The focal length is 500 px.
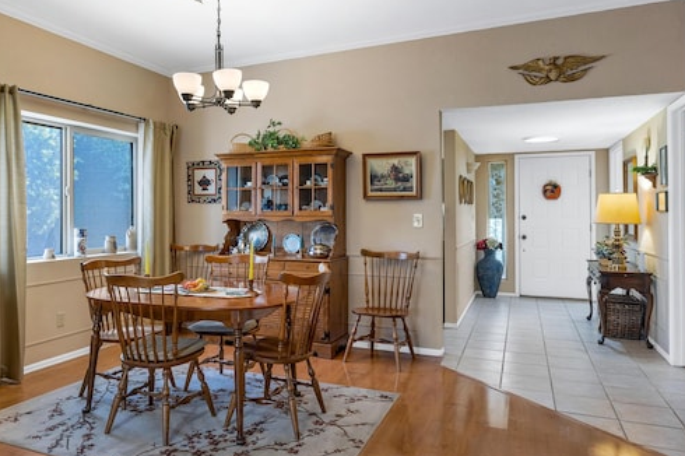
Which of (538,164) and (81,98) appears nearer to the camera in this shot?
(81,98)

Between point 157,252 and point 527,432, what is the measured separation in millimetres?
3790

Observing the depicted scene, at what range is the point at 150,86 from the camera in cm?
518

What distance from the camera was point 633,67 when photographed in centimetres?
400

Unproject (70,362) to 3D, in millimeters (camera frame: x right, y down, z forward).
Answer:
(-2371, 1175, 4167)

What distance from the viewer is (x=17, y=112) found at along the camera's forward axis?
3585 millimetres

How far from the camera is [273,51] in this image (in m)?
4.88

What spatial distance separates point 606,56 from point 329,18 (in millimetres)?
2218

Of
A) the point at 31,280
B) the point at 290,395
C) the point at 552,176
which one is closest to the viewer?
the point at 290,395

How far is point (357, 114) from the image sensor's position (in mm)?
4777

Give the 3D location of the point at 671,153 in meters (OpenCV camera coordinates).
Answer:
(2.68, -0.62, 4.29)

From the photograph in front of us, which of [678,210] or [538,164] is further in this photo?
[538,164]

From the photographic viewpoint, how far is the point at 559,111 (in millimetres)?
4589

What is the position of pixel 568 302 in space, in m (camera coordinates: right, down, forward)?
(3.17, 1.05, 7.36)

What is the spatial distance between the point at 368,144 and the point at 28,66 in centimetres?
300

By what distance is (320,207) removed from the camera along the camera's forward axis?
459 centimetres

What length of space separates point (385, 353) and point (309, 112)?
2.44 meters

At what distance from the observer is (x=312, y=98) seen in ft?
16.1

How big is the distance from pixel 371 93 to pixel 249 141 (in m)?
1.29

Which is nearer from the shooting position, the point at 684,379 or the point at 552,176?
the point at 684,379

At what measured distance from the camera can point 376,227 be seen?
4.75 meters

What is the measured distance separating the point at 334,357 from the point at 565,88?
117 inches

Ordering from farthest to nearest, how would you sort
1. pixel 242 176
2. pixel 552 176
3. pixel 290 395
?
pixel 552 176 → pixel 242 176 → pixel 290 395
